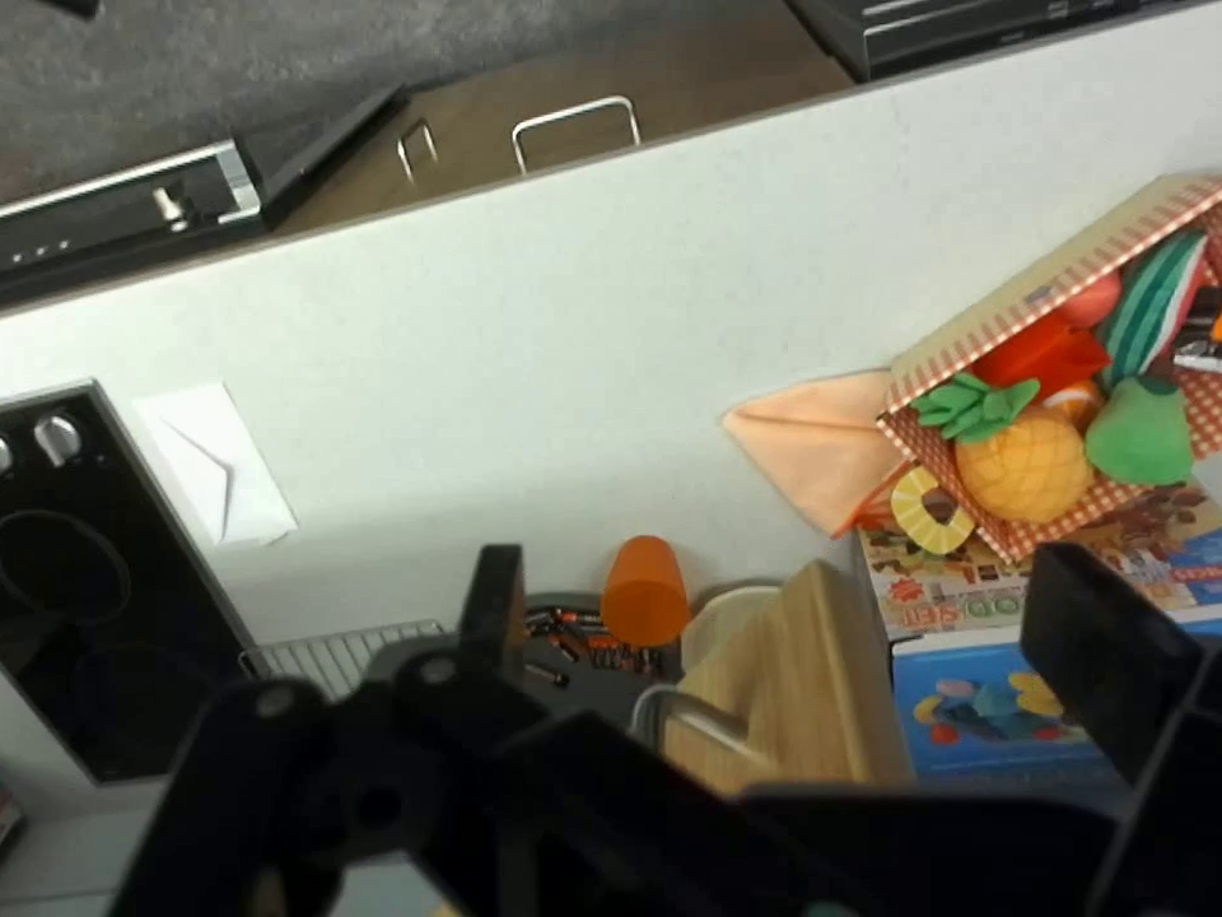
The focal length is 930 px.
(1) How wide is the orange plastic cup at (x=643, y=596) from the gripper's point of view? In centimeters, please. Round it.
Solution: ~7 cm.
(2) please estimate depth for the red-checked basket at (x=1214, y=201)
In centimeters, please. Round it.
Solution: ~59 cm.
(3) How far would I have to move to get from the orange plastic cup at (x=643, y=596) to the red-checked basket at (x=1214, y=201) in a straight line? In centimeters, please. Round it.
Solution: ~50 cm.
